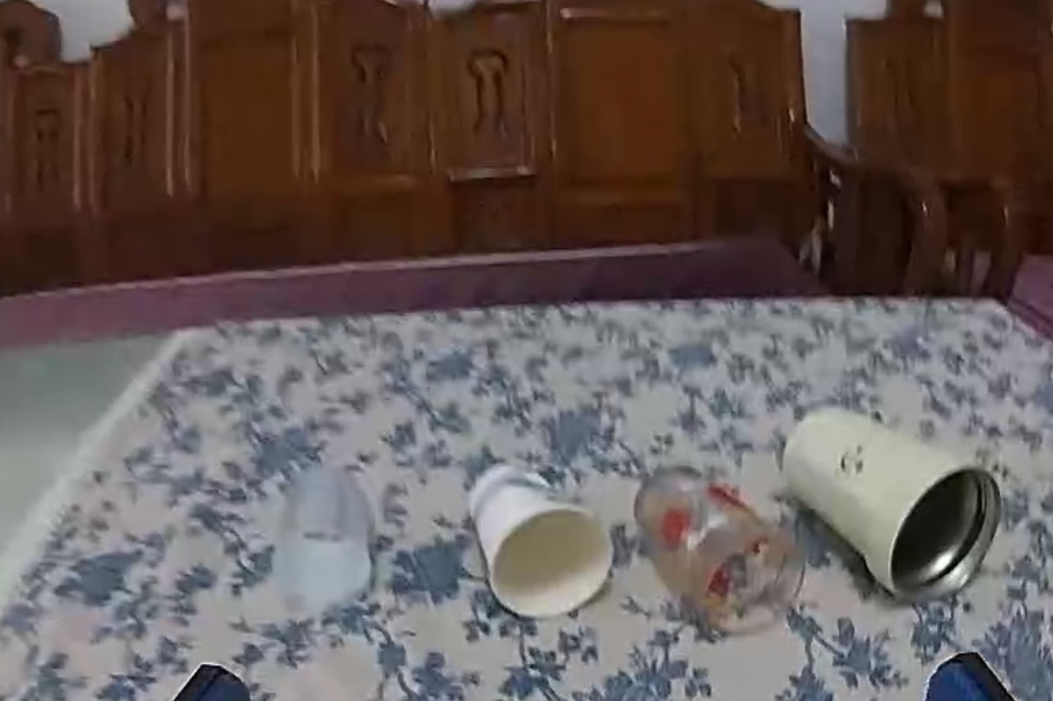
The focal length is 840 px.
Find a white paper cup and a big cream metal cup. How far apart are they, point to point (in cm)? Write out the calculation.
White paper cup: pixel (551, 554), depth ≈ 46.9 cm
Big cream metal cup: pixel (944, 524), depth ≈ 50.1 cm
Gap across the image ≈ 24.9 cm
Depth gap = 50.1 - 46.9 = 3.2 cm
Distance = √(gap across the image² + depth gap²) = √(24.9² + 3.2²) = 25.1 cm
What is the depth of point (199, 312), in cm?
126.6
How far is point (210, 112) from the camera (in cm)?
141.2
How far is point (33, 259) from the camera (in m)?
1.44
